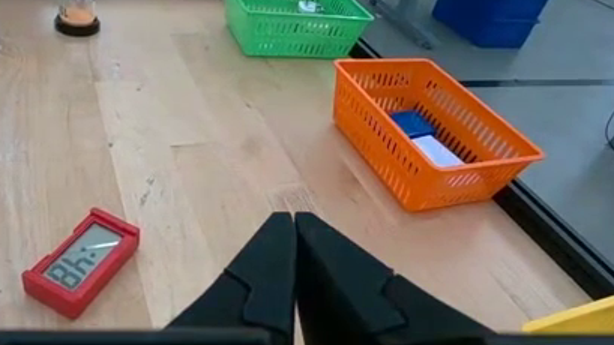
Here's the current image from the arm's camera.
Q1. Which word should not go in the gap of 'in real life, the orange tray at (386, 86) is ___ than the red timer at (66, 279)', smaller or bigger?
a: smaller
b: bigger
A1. a

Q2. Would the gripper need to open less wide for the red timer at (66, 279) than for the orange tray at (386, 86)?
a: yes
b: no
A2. a

